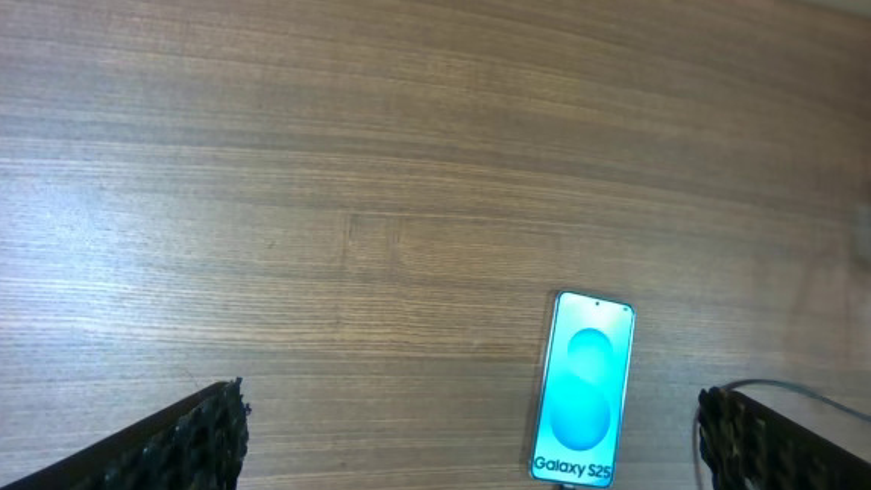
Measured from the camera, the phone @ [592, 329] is 0.400 meters away.
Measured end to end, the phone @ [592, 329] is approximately 0.144 meters.
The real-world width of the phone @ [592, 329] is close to 0.069 meters.
